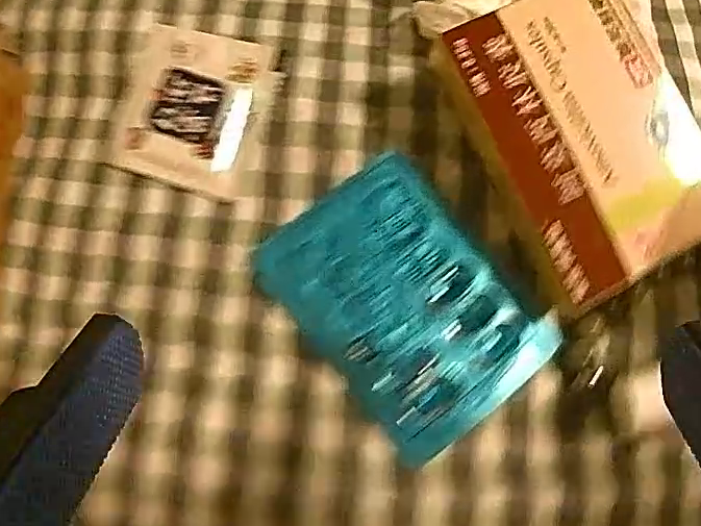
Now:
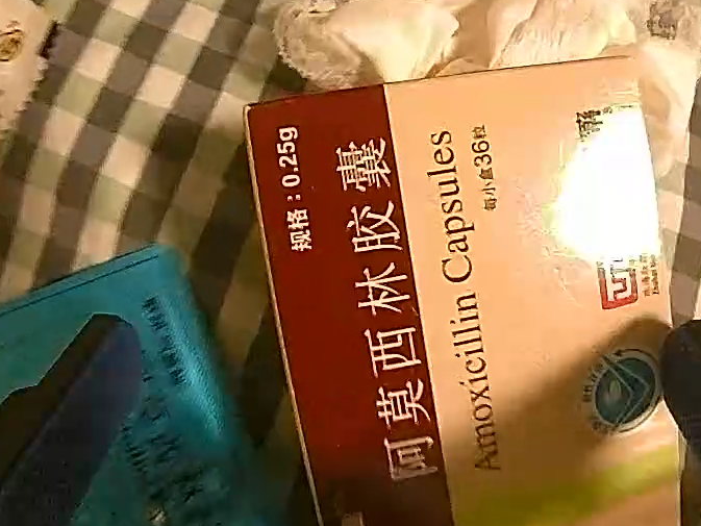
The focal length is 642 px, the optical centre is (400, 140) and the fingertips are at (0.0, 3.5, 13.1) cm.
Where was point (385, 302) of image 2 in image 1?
[530, 107]
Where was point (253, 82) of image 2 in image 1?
[404, 57]
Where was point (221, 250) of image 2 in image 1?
[426, 143]
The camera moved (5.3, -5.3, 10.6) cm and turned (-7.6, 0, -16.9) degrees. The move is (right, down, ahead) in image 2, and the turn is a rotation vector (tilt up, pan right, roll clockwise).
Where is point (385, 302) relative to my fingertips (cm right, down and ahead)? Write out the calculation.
Match in image 1: (530, 107)
Lens distortion: small
Without the rotation = (530, 107) rotated by (7.6, 0, 16.9) degrees = (548, 62)
Disparity in y = 62 - 302 = -240 px
Pixels from centre = 62 - 140 = -78 px
Depth = (focal length * move down - pixels from centre * move ahead) / disparity = (642 * (-5.3) - (-78) * 10.6) / (-240) = (-3402.6 - (-826.8)) / (-240) = -2575.8 / (-240) = 10.7 cm
Right of the camera = (x - centre x) * depth / focal length = (385 - 400) * 10.7 / 642 = -0.2 cm
Down from the camera = (y - centre y) * depth / focal length = (302 - 140) * 10.7 / 642 = 2.7 cm
From the fingertips = (right, down, depth) - fingertips = (-0.2, 2.7, 10.7) - (0.0, 3.5, 13.1) = (-0.2, -0.8, -2.4) cm
Is that point where the fingertips would close? maybe
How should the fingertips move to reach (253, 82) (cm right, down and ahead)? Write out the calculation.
Match in image 1: (404, 57)
Lens distortion: small
Without the rotation = (404, 57) rotated by (7.6, 0, 16.9) degrees = (441, -25)
Disparity in x = 441 - 253 = 188 px
Pixels from centre = 441 - 400 = 41 px
Depth = (focal length * move right - pixels from centre * move ahead) / disparity = (642 * 5.3 - 41 * 10.6) / 188 = (3402.6 - 434.6) / 188 = 2968 / 188 = 15.8 cm
Right of the camera = (x - centre x) * depth / focal length = (253 - 400) * 15.8 / 642 = -3.6 cm
Down from the camera = (y - centre y) * depth / focal length = (82 - 140) * 15.8 / 642 = -1.4 cm
From the fingertips = (right, down, depth) - fingertips = (-3.6, -1.4, 15.8) - (0.0, 3.5, 13.1) = (-3.6, -4.9, 2.7) cm
Is that point where the fingertips would close? no
